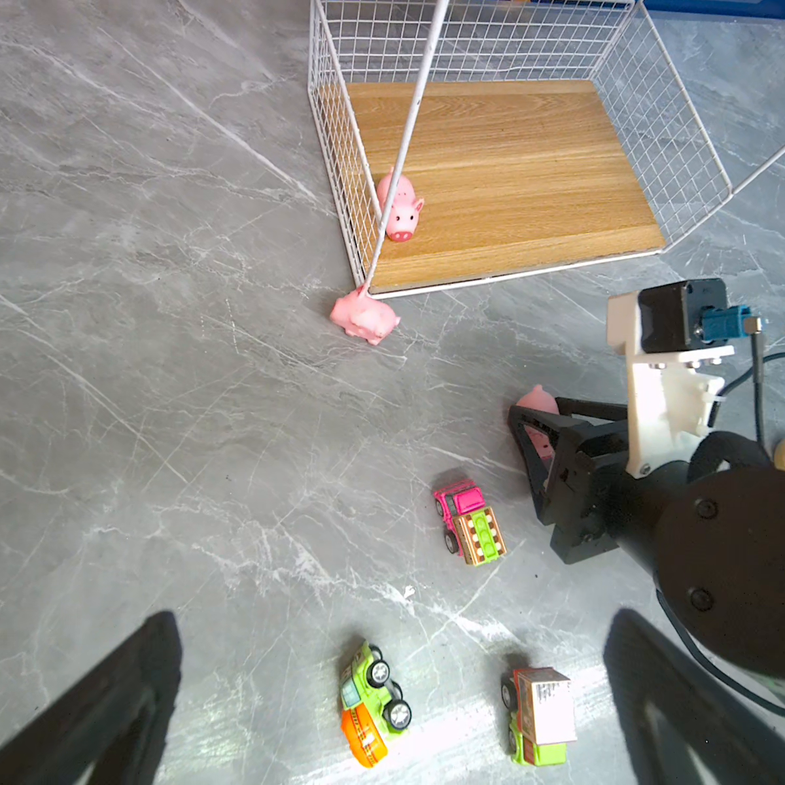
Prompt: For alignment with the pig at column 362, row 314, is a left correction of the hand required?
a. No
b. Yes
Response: b

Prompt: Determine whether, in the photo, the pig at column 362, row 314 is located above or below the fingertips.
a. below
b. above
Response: b

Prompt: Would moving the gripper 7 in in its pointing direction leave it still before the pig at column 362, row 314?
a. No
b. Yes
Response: b

